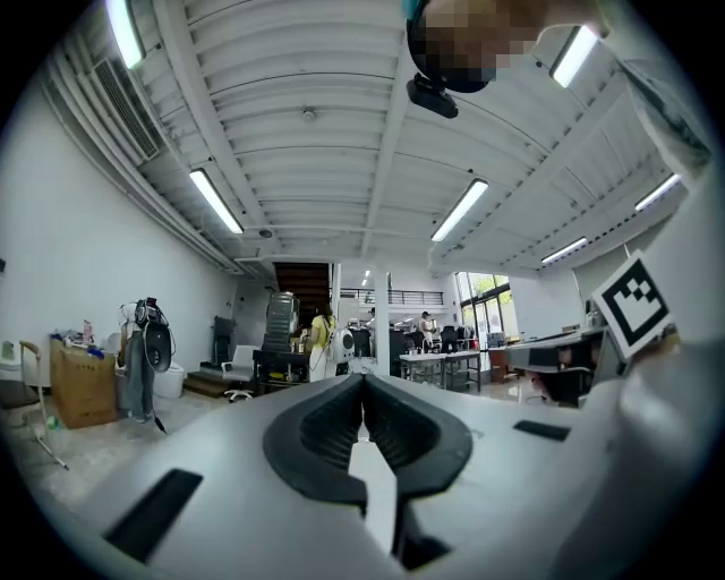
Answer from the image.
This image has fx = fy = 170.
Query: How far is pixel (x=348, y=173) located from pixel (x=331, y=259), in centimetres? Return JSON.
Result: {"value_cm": 184.7}
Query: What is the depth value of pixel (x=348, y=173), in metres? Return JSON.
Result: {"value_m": 1.810}
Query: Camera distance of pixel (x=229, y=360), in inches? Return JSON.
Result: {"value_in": 132.9}
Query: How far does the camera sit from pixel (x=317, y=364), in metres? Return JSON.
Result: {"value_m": 1.998}
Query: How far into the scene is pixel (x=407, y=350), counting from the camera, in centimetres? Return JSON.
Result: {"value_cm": 341.5}
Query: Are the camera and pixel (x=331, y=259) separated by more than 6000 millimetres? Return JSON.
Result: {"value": false}
